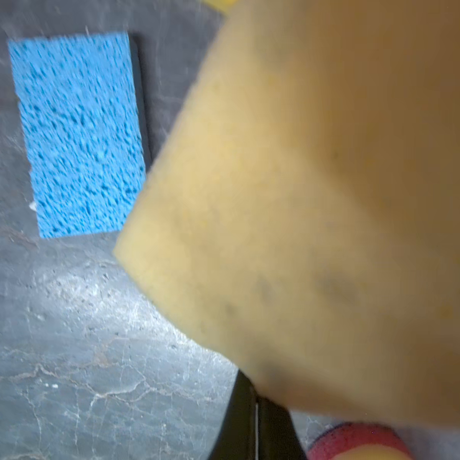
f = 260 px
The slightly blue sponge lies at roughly 17.4cm from the camera.
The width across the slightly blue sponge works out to 7.6cm.
